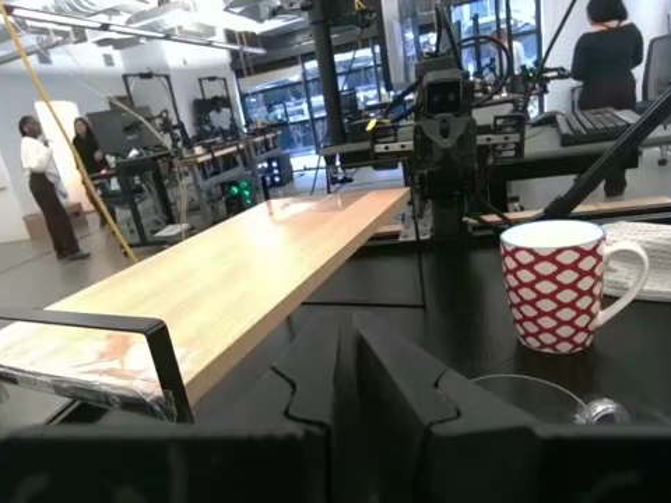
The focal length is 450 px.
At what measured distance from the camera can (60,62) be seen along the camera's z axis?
15.340ft

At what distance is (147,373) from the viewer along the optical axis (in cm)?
21.3

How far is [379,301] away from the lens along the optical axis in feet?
2.002

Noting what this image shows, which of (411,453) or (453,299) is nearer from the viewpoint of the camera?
(411,453)

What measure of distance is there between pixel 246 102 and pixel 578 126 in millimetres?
4578

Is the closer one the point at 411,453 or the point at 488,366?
the point at 411,453

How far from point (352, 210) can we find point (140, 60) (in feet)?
17.852

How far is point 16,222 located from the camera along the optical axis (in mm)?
5068

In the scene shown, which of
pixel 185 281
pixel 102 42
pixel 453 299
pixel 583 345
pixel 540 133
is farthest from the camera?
pixel 102 42

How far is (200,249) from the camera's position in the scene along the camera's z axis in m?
0.438

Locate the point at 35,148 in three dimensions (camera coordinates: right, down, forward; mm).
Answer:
(-2983, -1023, 4274)

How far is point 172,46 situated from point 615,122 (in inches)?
202.46

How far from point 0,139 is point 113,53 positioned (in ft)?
5.433

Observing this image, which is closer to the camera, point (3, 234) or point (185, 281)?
point (185, 281)

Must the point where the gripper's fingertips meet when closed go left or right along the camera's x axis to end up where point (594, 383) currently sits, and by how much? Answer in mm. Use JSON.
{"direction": "right", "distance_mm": 211}

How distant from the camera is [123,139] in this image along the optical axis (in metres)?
4.620

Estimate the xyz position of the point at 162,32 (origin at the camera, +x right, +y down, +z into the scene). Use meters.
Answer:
(-1.917, -2.426, 4.883)

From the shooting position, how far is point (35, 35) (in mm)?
4546

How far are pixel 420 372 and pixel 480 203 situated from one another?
805mm

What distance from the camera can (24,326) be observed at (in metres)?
0.315

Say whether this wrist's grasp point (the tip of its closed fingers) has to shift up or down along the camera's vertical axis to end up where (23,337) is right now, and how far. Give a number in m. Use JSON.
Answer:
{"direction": "down", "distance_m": 0.039}

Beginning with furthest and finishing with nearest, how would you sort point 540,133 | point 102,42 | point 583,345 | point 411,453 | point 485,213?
point 102,42
point 540,133
point 485,213
point 583,345
point 411,453

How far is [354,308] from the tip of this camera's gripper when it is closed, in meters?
0.495

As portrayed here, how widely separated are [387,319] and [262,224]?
192 mm

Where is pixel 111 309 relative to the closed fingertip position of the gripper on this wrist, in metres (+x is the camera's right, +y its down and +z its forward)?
(-0.167, 0.022, 0.209)

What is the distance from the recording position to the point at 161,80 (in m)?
5.030

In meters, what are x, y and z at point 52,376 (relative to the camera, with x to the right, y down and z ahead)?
(-0.151, 0.067, 0.229)
